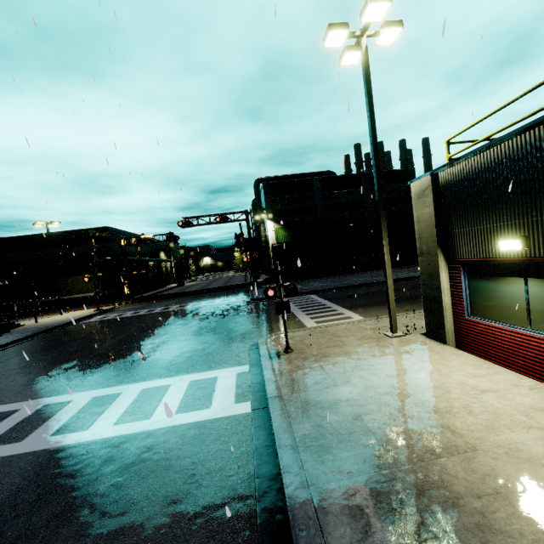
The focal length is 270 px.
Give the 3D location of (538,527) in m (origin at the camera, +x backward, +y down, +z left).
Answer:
(-2.80, 2.63, -2.74)

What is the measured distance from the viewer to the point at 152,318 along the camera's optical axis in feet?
69.0

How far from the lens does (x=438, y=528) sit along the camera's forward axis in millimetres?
2912

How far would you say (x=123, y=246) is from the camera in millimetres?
38938

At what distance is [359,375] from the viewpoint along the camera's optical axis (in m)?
6.66

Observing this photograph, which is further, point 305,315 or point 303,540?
point 305,315

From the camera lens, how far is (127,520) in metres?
3.78

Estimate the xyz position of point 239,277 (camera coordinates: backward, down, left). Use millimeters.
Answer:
(-66438, 1350, 7993)

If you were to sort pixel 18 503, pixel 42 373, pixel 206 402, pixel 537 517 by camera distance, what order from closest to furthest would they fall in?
pixel 537 517 < pixel 18 503 < pixel 206 402 < pixel 42 373

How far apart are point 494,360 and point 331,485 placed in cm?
547

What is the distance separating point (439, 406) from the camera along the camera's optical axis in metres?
5.01

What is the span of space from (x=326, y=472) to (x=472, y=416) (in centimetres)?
276

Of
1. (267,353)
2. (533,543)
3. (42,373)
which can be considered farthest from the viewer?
(42,373)

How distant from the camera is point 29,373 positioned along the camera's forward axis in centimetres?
1102

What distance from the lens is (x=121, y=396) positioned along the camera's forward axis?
7.78 meters

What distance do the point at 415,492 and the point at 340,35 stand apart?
1147 cm

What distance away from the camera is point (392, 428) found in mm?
4574

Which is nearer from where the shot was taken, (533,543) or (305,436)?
(533,543)

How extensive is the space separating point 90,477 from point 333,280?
29097 mm

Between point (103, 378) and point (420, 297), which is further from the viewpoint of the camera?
point (420, 297)

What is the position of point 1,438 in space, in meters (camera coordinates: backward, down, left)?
(-6.36, 3.89, 6.33)

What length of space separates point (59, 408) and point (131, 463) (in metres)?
4.22

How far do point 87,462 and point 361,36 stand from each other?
43.6ft
